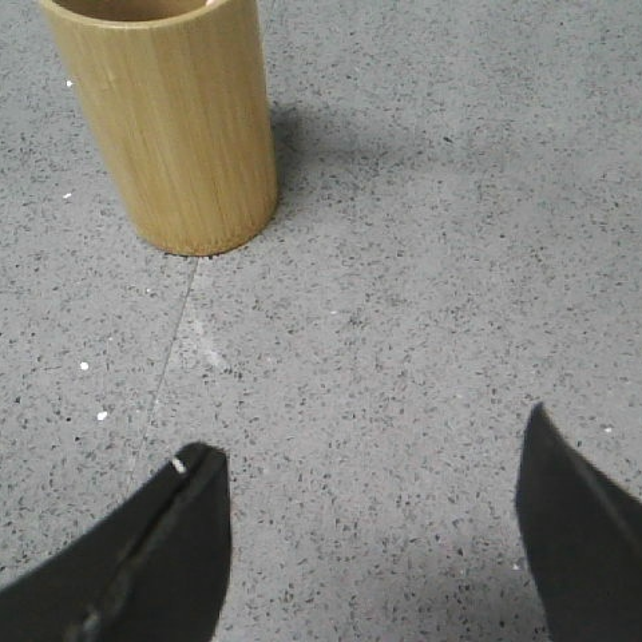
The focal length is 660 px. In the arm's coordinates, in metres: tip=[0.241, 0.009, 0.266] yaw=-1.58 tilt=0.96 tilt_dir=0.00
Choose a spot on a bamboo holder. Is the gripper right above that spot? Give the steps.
Bamboo holder: pixel (166, 72)
Where the gripper would land: (379, 631)
Gap right in the picture ≈ -0.074 m
Gap up in the picture ≈ 0.170 m
Picture right, in the arm's axes = (cos(yaw), sin(yaw)) = (cos(-1.58), sin(-1.58)) = (-0.009, -1.000)
Picture up, in the arm's axes = (-sin(yaw), cos(yaw)) = (1.000, -0.009)
Move = gap right × picture right + gap up × picture up = -0.074 × (-0.009, -1.000) + 0.170 × (1.000, -0.009) = (0.171, 0.072) m
Goal = tip + move = (0.241, 0.009) + (0.171, 0.072) = (0.412, 0.081) m
Length of the move = √(0.171² + 0.072²) = 0.186 m
Lined up (within 0.02 m)? 0.186 ≥ 0.02, so no
